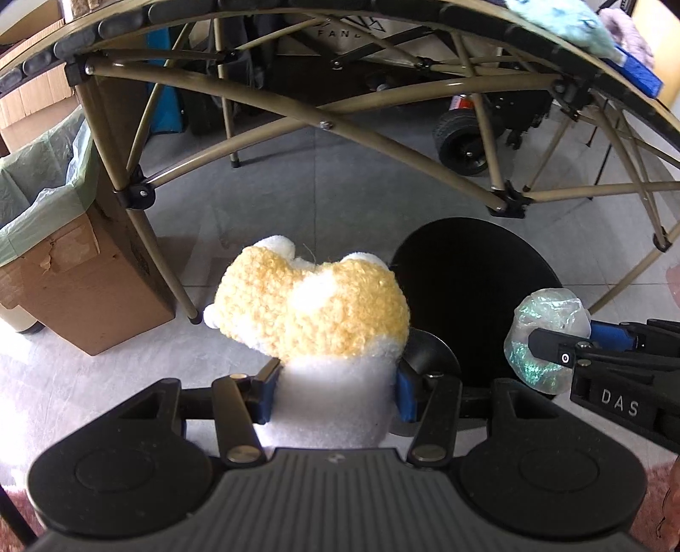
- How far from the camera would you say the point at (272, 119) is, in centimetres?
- Around 87 cm
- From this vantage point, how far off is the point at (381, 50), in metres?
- Around 0.56 m
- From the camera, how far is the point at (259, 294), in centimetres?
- Around 14 cm
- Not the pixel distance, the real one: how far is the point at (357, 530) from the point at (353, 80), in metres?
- Around 1.31 m
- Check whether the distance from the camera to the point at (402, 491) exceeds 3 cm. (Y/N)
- Y
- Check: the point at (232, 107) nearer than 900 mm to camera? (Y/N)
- Y
